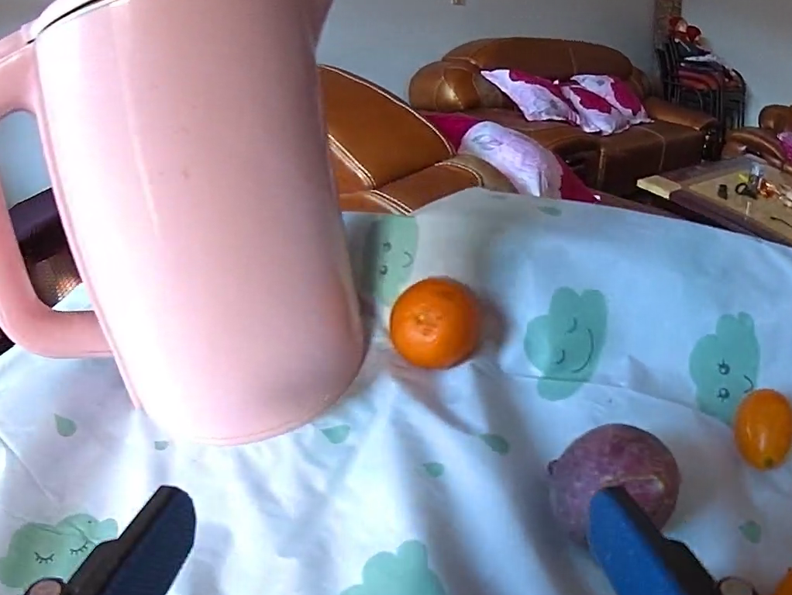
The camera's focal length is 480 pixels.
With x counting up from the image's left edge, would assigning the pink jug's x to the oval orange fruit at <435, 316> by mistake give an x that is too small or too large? too small
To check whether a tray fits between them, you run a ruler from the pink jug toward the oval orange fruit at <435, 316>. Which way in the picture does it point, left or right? right
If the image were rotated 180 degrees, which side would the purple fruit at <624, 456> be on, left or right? left
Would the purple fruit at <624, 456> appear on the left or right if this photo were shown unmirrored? right
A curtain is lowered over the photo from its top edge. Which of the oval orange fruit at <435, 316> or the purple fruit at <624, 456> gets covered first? the oval orange fruit
